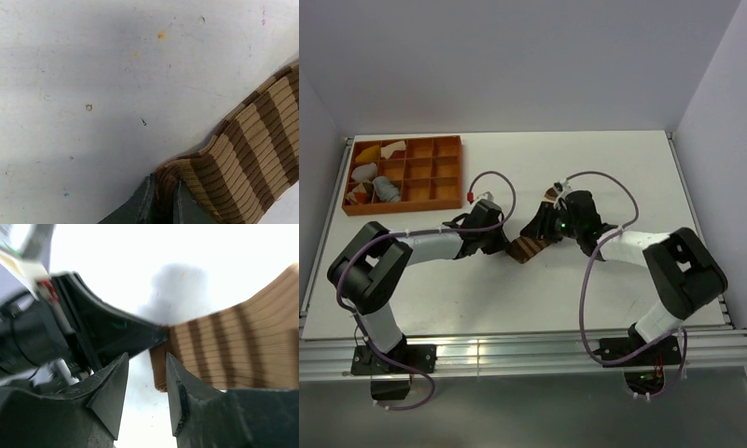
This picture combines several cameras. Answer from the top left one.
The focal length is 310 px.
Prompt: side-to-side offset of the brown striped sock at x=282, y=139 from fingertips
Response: right 6.6 cm

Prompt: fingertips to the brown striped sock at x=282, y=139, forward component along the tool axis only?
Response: about 3.7 cm

